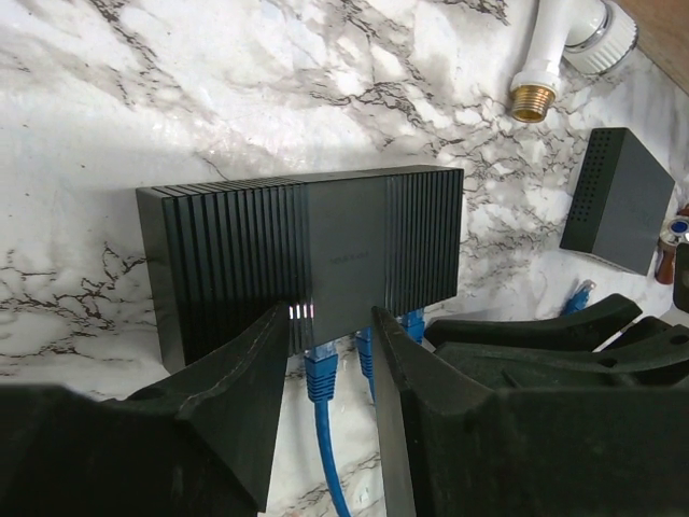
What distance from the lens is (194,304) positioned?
0.13 meters

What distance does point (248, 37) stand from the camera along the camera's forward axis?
151mm

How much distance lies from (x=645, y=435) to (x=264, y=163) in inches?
6.03

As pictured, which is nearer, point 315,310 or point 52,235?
point 52,235

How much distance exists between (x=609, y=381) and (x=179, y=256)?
191 millimetres

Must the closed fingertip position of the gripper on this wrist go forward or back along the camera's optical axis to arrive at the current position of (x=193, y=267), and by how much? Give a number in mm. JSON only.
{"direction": "back", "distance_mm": 21}

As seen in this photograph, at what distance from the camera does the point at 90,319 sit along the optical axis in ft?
0.45

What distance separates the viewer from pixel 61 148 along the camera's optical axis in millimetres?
123

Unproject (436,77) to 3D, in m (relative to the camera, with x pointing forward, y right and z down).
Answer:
(0.214, 0.045, -0.095)

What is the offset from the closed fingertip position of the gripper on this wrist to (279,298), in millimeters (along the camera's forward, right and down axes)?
(1, -18, -6)

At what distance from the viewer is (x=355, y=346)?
21.8 centimetres

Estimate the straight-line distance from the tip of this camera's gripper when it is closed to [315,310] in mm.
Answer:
15

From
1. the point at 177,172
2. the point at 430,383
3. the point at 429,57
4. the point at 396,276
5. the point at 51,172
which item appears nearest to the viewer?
the point at 430,383

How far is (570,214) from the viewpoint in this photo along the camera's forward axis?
1.112 feet

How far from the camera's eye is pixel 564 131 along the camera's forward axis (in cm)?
30.8

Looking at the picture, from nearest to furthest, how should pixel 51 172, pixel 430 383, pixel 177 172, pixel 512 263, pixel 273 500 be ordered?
pixel 430 383 < pixel 273 500 < pixel 51 172 < pixel 177 172 < pixel 512 263

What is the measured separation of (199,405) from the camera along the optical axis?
0.06 m

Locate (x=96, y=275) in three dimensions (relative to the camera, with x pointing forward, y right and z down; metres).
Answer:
(0.136, -0.082, 0.004)

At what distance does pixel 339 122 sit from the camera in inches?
7.20

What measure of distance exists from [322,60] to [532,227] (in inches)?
8.18

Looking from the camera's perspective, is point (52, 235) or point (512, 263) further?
point (512, 263)

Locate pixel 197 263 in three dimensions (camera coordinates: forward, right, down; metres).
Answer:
(0.130, -0.046, 0.000)

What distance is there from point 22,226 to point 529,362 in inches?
8.29

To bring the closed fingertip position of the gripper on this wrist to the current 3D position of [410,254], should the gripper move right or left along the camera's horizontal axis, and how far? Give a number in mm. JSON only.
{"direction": "right", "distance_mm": 35}

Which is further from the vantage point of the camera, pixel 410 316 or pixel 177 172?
pixel 410 316

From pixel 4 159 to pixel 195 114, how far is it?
0.06m
